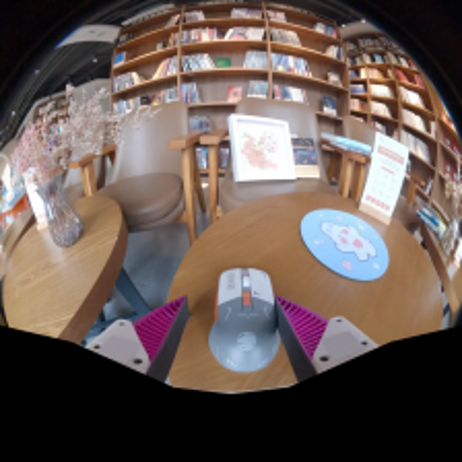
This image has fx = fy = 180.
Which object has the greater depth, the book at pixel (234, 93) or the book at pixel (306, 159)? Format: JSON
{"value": "book at pixel (234, 93)"}

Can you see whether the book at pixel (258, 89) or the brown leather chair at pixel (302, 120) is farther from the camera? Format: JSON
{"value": "book"}

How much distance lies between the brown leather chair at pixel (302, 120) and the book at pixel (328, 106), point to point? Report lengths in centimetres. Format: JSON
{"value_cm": 116.3}

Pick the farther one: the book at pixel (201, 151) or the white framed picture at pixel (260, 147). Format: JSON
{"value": "book"}

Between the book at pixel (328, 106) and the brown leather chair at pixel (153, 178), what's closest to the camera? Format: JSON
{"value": "brown leather chair"}

